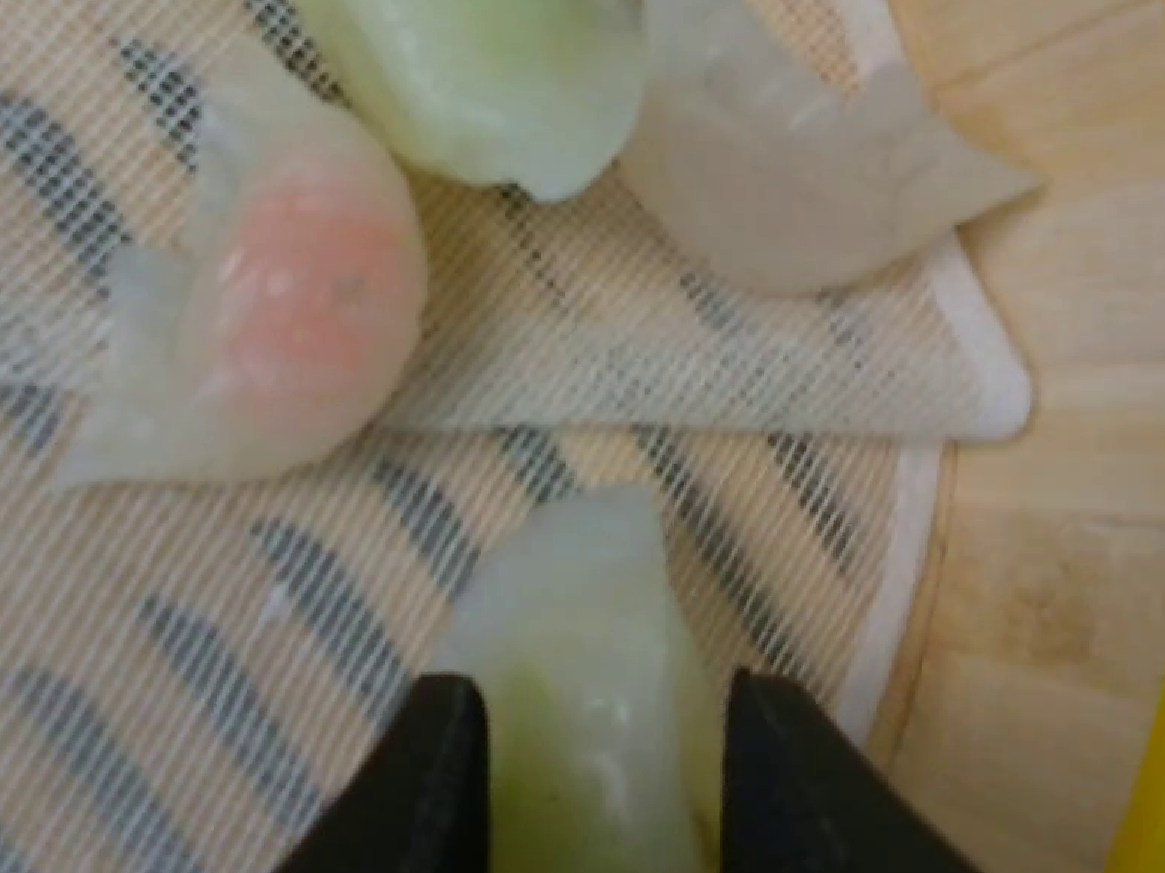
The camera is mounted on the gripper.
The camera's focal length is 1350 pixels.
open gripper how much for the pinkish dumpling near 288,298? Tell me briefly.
The width across the pinkish dumpling near 288,298 works out to 3.0 cm.

